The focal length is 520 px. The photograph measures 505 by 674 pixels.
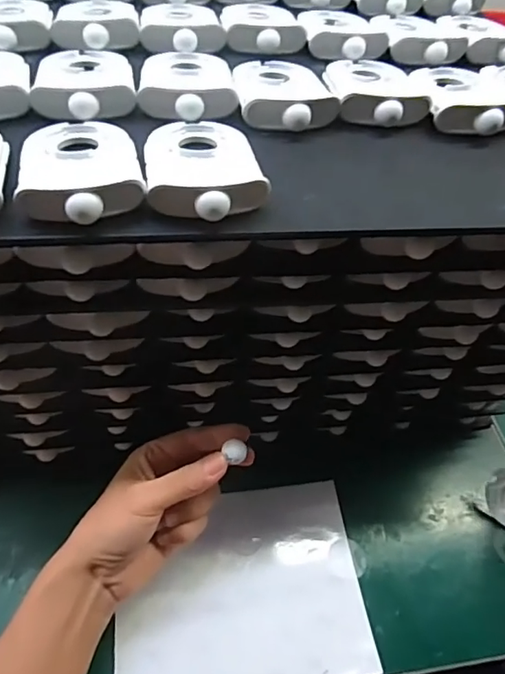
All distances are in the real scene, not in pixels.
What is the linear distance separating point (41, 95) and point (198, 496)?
0.850 feet

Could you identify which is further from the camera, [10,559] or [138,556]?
[10,559]

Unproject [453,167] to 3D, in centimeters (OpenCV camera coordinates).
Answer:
(11.8, -10.0, 30.3)

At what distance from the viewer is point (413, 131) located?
12.68 inches

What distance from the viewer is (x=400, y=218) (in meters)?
0.266

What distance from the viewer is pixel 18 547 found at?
1.248 feet

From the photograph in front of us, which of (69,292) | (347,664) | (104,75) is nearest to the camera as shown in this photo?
(69,292)

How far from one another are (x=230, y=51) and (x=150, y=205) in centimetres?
18.2

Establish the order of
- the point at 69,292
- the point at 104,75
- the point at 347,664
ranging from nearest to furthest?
the point at 69,292 → the point at 104,75 → the point at 347,664

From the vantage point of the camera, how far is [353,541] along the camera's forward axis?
40.2cm

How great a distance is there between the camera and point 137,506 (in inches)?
12.36

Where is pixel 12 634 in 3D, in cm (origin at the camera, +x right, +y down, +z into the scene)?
(-13.8, 17.1, 29.7)

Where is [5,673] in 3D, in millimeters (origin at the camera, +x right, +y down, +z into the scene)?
(-137, 186, 286)

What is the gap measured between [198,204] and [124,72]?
0.142 metres

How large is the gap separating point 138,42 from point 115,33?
1.6cm

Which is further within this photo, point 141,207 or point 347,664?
point 347,664

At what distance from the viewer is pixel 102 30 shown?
13.25 inches

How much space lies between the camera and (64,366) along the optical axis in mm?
385

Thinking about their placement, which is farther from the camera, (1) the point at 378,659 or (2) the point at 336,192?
(1) the point at 378,659

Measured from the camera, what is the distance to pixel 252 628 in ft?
1.172

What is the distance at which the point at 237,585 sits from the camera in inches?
14.65

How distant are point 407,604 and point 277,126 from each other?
0.341m

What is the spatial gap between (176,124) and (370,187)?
0.115m
